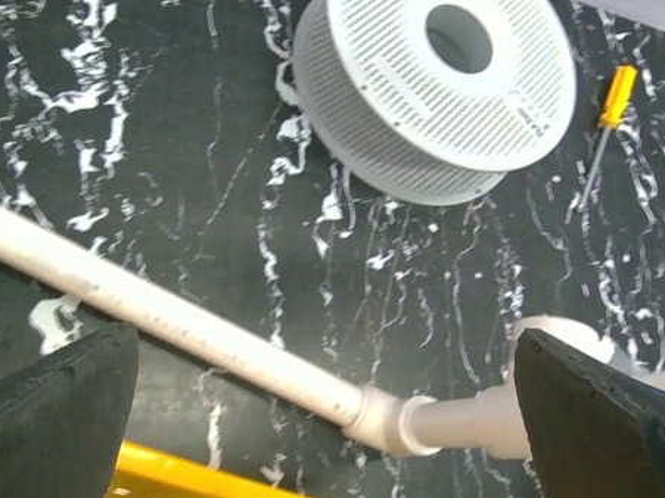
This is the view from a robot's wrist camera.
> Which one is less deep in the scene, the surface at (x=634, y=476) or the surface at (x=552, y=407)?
the surface at (x=634, y=476)
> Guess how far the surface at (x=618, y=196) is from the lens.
55.3 centimetres
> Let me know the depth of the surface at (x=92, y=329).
35.3 centimetres
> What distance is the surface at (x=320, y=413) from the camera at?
37.2 centimetres
